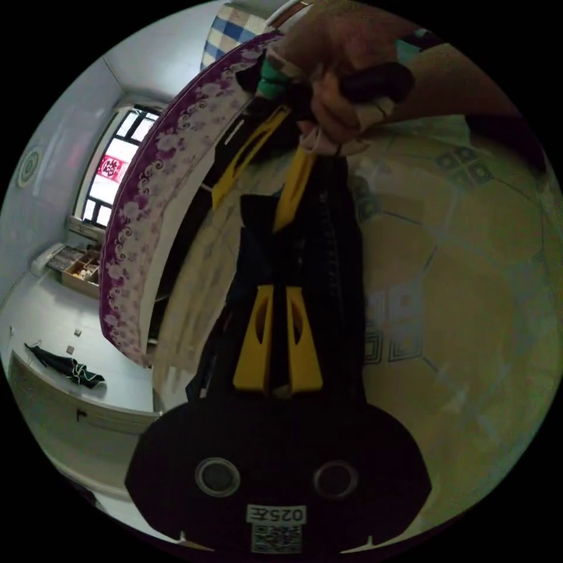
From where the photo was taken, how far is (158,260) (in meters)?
0.71

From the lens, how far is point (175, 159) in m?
0.50

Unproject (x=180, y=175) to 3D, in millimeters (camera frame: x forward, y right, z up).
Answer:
(551, -463, 503)

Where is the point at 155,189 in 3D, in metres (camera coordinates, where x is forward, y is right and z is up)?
(0.532, -0.584, 0.446)

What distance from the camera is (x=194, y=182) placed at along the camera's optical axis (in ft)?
1.97

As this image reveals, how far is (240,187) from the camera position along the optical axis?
70.7cm

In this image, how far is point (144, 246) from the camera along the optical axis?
0.64 meters

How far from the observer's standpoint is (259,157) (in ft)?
1.99

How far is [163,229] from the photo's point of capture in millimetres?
649

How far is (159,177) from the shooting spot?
51.3cm

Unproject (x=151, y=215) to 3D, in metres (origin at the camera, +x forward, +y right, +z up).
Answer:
(0.583, -0.628, 0.338)

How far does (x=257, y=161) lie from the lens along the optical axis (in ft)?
2.14
